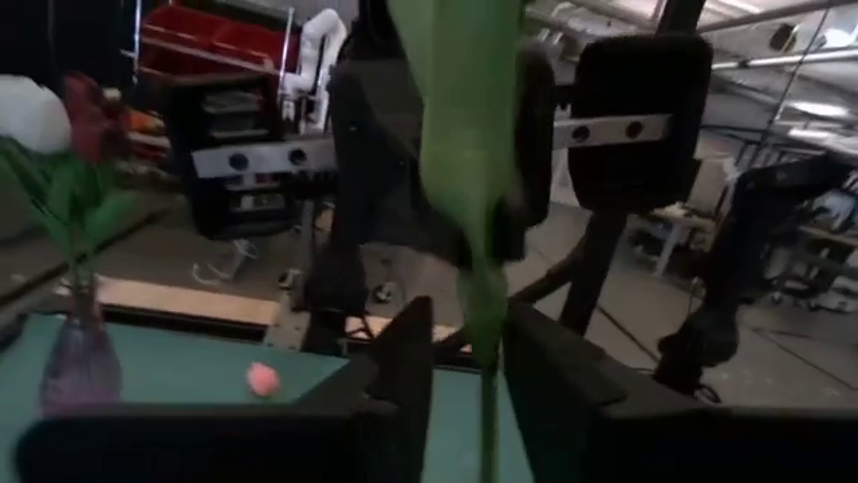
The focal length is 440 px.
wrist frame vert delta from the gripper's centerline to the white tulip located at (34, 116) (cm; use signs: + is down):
-3.7
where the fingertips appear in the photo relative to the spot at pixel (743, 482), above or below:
above
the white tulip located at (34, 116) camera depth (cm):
31.6
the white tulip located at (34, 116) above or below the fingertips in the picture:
above
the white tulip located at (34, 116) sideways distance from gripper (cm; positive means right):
-30.4
